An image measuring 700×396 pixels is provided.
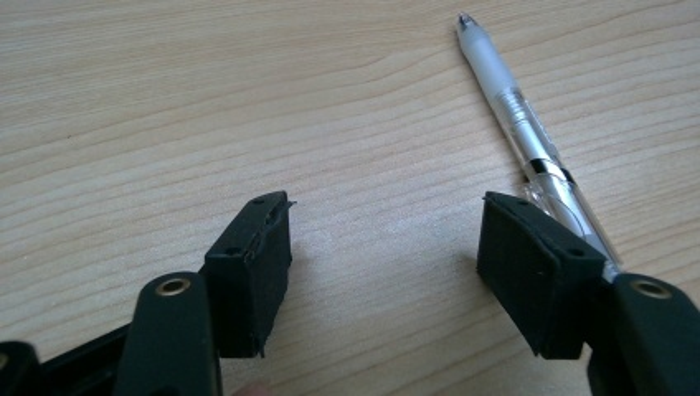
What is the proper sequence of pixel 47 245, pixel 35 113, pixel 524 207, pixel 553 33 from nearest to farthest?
1. pixel 524 207
2. pixel 47 245
3. pixel 35 113
4. pixel 553 33

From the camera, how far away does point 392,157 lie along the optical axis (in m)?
0.128

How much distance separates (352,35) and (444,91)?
0.052m

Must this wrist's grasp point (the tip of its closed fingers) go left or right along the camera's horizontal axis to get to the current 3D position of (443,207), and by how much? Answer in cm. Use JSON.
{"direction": "right", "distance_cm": 2.1}

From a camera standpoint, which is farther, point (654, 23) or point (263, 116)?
point (654, 23)

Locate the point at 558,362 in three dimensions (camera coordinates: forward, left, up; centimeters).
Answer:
(9.5, -5.6, -4.4)

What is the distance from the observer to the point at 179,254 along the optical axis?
110 mm

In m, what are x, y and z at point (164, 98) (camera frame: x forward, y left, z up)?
(0.144, 0.075, 0.041)

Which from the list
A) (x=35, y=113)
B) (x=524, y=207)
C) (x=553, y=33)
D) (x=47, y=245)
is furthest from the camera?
(x=553, y=33)

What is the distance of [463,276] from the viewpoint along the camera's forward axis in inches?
4.19

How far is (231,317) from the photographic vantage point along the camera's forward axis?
0.070m

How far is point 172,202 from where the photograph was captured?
0.393 ft

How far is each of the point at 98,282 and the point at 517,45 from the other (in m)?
0.185

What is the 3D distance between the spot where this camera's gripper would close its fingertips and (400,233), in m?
0.007

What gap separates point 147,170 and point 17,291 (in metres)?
0.050

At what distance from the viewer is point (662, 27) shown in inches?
6.52

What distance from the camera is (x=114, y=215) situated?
117 mm

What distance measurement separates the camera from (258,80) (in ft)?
0.488

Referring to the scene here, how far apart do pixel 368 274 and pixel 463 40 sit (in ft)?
0.364

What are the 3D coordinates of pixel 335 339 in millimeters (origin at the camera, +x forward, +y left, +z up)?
(98, 4, -39)

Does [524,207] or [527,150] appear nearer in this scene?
[524,207]

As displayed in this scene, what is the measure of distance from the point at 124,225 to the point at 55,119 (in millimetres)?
62

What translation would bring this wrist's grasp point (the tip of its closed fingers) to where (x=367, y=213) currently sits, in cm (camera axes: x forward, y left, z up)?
(0.4, 0.4, 0.2)

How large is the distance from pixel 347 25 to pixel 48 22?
14.3cm

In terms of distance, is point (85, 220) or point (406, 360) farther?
point (85, 220)

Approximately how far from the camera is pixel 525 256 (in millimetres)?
74

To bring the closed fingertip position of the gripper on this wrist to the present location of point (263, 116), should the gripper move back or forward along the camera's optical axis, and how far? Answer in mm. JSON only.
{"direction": "forward", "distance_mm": 25}
